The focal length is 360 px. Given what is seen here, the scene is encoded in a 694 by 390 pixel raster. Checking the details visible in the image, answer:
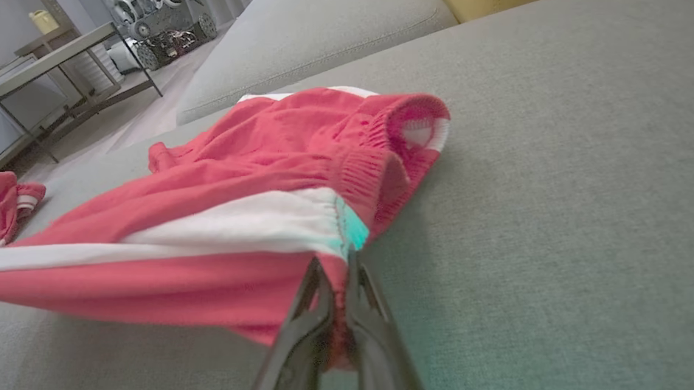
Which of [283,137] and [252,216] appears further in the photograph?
[283,137]

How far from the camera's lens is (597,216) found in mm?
175

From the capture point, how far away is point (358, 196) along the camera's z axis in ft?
0.43

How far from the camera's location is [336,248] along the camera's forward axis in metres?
0.10

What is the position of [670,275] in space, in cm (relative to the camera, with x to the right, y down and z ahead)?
(13.3, 3.3, 14.6)

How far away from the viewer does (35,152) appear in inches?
93.52

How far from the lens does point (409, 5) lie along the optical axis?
2.182 feet

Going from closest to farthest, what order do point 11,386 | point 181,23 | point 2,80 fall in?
1. point 11,386
2. point 2,80
3. point 181,23

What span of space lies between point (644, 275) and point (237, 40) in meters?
0.88

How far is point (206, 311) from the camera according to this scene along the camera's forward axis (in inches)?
4.86

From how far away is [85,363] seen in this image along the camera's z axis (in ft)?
0.71

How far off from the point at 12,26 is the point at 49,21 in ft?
1.11

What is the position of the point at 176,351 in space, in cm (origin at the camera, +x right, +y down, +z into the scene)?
(-10.0, 9.1, 20.0)

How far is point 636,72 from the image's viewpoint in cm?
24.4

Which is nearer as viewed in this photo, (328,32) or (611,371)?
(611,371)

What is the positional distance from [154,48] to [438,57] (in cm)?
330.7

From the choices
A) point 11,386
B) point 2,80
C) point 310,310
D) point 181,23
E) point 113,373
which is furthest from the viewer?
point 181,23

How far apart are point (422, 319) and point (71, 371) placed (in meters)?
0.23

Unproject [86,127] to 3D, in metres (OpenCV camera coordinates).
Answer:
(-1.734, -0.449, 2.397)

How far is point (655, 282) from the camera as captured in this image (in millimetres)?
146

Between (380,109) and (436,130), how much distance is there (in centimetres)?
3.6

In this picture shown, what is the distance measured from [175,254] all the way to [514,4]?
60.7 cm

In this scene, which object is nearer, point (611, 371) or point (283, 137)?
point (611, 371)
